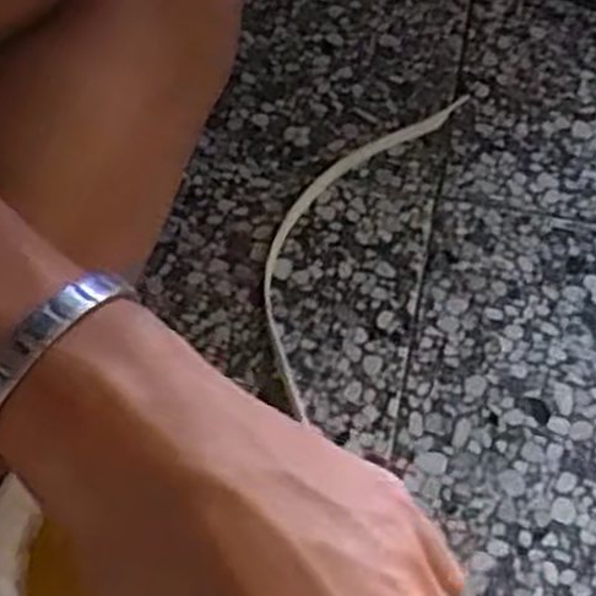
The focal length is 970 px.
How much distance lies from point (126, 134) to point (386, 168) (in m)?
0.186

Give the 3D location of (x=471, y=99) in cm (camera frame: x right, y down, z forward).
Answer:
(9.5, -10.9, 52.6)

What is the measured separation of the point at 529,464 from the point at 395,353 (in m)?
0.075

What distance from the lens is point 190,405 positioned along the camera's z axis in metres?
0.254

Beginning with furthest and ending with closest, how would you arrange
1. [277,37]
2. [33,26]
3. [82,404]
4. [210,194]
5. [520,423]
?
[277,37], [210,194], [520,423], [33,26], [82,404]

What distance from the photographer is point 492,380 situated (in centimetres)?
45.2

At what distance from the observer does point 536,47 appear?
1.794 ft

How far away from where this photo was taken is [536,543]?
0.417 meters

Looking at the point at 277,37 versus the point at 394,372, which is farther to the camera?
the point at 277,37

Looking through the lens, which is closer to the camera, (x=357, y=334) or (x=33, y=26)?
(x=33, y=26)

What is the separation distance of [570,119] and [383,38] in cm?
11.7

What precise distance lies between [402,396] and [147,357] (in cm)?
21.6

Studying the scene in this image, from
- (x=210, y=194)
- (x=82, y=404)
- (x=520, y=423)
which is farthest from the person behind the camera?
(x=210, y=194)

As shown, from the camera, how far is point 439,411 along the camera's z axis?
0.445 meters

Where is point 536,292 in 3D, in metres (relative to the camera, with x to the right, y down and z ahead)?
(0.115, -0.004, 0.472)

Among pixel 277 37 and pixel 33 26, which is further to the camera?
pixel 277 37

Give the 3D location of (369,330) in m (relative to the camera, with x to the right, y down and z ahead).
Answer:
(0.034, 0.014, 0.463)

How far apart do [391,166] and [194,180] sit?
105mm

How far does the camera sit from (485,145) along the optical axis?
51.4 centimetres

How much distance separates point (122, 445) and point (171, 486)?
0.016 m

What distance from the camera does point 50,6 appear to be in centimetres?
33.0

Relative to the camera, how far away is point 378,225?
49.3 centimetres

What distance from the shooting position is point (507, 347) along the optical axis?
459 mm
